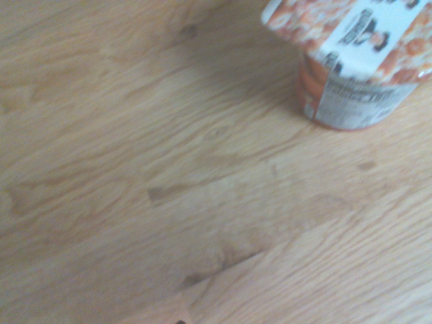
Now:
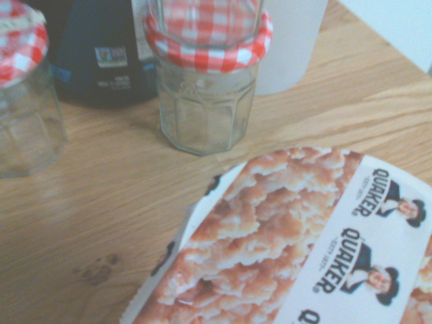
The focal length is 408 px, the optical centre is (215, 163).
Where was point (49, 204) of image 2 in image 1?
out of view
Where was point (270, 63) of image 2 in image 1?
out of view
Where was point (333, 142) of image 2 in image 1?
out of view
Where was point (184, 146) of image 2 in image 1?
out of view
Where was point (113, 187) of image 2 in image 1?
out of view
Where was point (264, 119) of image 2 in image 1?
out of view
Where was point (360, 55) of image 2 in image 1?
out of view
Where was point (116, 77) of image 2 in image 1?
out of view
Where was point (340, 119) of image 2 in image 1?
out of view
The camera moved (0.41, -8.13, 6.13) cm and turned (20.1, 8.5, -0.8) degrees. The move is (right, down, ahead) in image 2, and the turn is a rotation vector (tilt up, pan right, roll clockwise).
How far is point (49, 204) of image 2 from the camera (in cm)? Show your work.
Match in image 1: out of view, so can't triangulate
Depth ~ 30.0 cm
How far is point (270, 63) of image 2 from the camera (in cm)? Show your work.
Match in image 1: out of view, so can't triangulate
Depth ~ 37.2 cm
